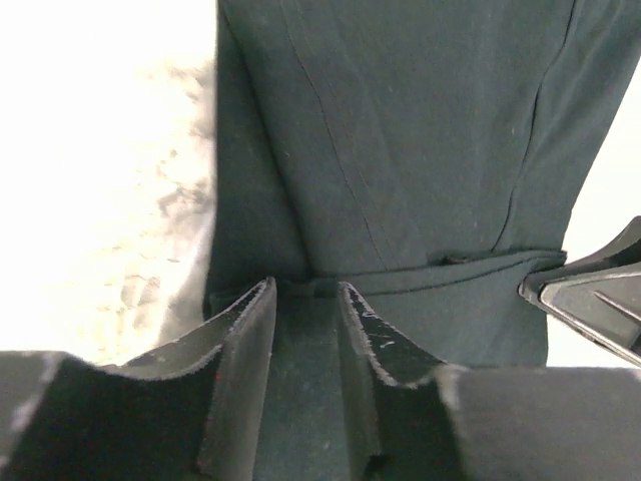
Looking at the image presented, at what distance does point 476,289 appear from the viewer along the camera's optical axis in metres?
0.23

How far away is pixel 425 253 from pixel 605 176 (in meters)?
0.21

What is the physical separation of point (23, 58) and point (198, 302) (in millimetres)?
87

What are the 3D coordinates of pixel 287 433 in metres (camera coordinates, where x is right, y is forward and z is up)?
(-0.014, 0.178, -0.087)

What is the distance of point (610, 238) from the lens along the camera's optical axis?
339 millimetres

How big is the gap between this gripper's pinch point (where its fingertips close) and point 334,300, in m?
0.03

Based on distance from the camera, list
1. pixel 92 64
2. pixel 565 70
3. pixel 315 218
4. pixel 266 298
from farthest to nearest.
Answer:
pixel 565 70, pixel 315 218, pixel 266 298, pixel 92 64

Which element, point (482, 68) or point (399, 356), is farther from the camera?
point (482, 68)

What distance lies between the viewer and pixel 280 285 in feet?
0.52

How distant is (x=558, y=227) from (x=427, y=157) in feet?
0.53

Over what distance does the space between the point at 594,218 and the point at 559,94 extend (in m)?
0.14

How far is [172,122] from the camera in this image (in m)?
0.12

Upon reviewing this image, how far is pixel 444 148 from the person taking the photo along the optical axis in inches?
7.33

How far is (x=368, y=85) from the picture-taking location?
153 mm

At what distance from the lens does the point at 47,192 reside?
0.354 ft

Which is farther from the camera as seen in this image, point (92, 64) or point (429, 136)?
point (429, 136)

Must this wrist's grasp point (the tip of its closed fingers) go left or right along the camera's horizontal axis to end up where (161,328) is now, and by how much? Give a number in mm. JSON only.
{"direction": "left", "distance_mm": 49}

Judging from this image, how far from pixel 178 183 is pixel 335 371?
0.11m

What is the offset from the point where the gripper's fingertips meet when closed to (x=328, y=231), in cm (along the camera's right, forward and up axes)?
(1.0, 1.0, 2.2)

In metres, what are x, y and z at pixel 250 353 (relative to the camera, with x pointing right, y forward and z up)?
(-0.018, 0.104, -0.029)

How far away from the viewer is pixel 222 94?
0.417 ft

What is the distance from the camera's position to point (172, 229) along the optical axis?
0.13 m

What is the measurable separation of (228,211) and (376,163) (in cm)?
6.5

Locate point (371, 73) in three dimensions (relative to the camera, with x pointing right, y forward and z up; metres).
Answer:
(0.020, 0.152, 0.066)

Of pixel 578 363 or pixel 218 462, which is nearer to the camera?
pixel 218 462

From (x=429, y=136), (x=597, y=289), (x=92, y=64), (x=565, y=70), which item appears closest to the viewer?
(x=92, y=64)

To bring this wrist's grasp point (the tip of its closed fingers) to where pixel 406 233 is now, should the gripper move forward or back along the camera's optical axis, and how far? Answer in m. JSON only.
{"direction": "forward", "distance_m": 0.035}
